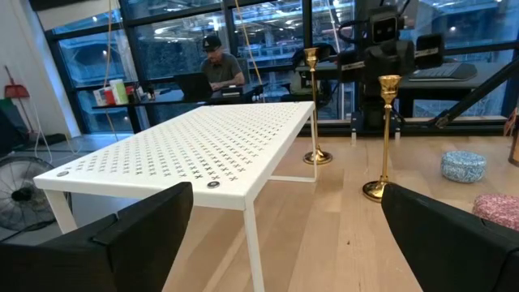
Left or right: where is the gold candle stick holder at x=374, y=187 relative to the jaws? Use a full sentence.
Aligning the TCP with the gold candle stick holder at x=374, y=187 requires a shift to the right.
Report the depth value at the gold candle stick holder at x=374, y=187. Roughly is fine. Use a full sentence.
The estimated depth of the gold candle stick holder at x=374, y=187 from the camera is 45 centimetres.
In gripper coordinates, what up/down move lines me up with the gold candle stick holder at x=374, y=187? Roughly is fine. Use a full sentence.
The up/down offset of the gold candle stick holder at x=374, y=187 from the tool axis, in the gripper's frame, is 16 centimetres down.
